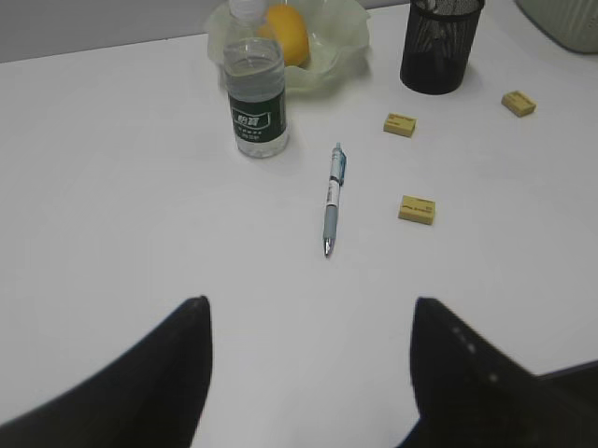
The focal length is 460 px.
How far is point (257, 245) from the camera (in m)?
0.431
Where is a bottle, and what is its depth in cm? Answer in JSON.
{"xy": [254, 61], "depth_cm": 41.7}
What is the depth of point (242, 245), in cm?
43.1
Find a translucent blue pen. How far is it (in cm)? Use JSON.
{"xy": [339, 159], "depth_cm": 48.9}
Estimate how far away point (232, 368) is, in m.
0.357
